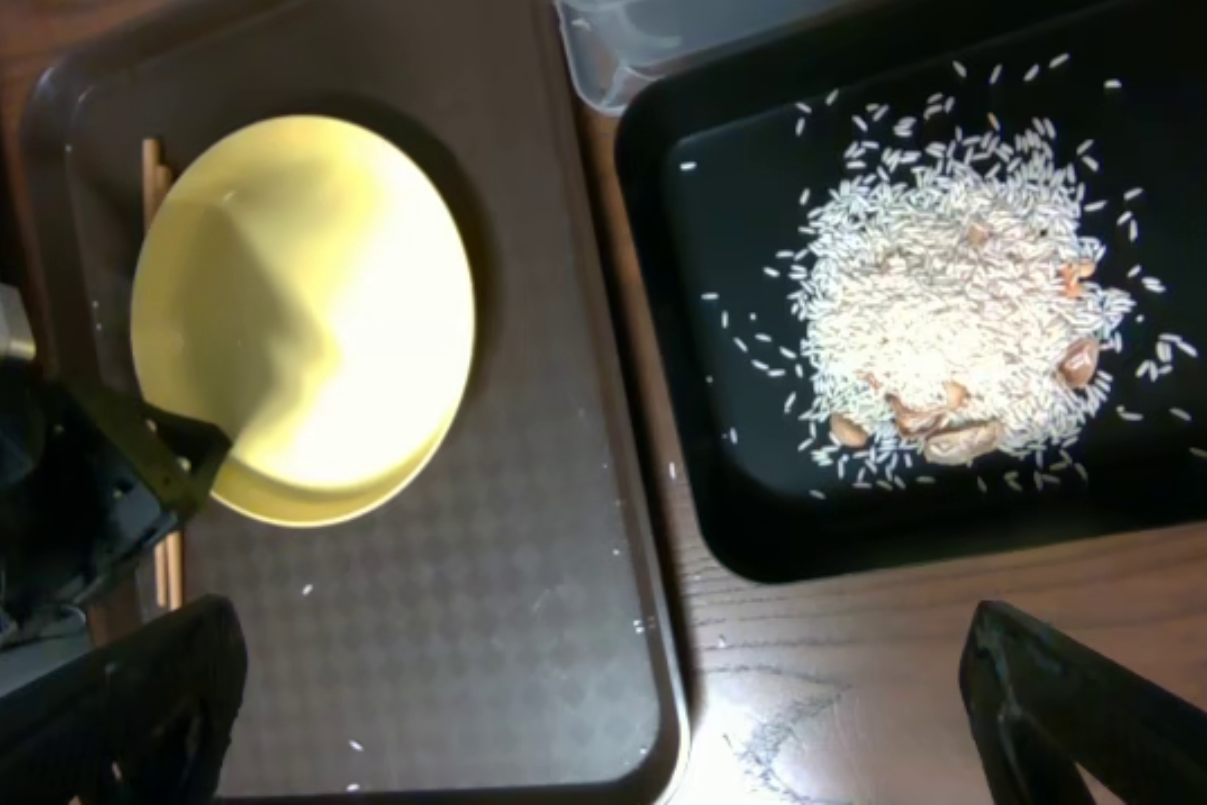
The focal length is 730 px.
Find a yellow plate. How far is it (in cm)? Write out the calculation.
Pixel: (302, 300)
Opposite edges: (198, 162), (417, 473)
Span in pixels = √((417 − 198)² + (473 − 162)²) = 380 px
Physical span ≈ 18.4 cm
Distance from the camera = focal length × physical span / span in pixels = 730 × 18.4 / 380 = 35.3 cm
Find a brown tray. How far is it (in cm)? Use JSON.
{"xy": [457, 621], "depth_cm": 33.5}
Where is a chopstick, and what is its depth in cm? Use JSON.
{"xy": [158, 176], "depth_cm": 36.7}
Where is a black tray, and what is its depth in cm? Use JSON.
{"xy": [1196, 131], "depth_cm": 24.9}
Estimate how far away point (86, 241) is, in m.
0.39
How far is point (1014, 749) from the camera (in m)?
0.08
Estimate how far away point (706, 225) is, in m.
0.30
